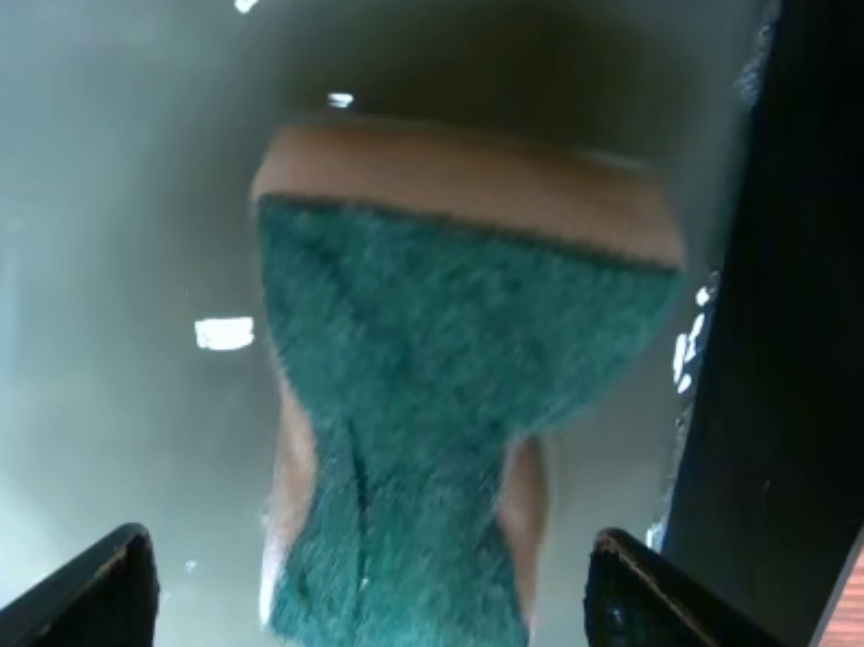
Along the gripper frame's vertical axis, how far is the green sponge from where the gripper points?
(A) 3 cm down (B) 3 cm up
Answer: (B) 3 cm up
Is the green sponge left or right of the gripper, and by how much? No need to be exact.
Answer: 1 cm right
